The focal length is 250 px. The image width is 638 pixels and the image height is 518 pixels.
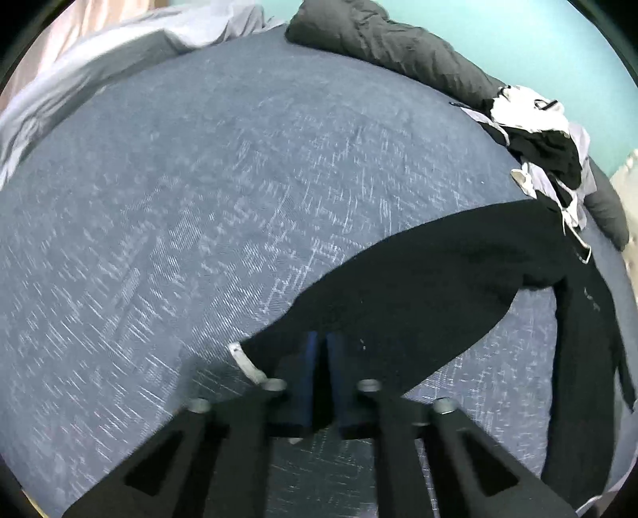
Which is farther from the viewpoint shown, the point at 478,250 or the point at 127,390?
the point at 478,250

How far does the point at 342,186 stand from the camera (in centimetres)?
26.2

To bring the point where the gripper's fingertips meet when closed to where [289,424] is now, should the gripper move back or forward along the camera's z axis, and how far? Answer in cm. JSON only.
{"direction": "back", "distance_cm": 6.4}

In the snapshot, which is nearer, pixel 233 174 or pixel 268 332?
pixel 268 332

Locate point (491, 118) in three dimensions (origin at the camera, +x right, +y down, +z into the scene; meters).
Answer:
(0.551, -0.491, 0.530)

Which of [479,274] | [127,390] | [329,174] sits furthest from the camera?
[329,174]

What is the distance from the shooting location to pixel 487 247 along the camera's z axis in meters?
0.24

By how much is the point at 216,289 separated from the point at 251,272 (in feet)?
0.10

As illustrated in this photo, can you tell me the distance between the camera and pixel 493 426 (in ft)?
0.53

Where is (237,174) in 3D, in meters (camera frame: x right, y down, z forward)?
(-0.088, -0.102, 0.235)

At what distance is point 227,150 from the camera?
0.831 feet

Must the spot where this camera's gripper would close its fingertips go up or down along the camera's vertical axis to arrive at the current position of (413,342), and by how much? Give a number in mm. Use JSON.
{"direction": "down", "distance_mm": 22}

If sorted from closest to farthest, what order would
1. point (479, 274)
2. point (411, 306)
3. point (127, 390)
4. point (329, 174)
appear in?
1. point (127, 390)
2. point (411, 306)
3. point (479, 274)
4. point (329, 174)

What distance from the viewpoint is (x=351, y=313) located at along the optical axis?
182mm

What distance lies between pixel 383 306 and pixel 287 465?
0.14 meters

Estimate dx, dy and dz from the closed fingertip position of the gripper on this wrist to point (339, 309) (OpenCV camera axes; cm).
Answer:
(1.4, -0.6, 5.2)

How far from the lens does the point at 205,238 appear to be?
18.6cm

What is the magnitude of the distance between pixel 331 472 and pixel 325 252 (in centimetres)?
17.2

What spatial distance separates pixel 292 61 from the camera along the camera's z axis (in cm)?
54.0

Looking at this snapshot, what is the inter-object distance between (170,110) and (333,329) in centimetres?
41.8

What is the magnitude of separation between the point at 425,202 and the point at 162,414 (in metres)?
0.35

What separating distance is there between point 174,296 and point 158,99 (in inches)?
16.56

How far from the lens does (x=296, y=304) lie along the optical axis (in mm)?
177

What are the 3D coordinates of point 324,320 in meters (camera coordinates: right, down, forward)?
(0.003, 0.036, 0.176)

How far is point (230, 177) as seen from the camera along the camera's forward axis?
0.23 metres

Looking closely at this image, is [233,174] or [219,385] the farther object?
[233,174]

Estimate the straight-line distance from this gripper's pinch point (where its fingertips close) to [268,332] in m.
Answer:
0.05
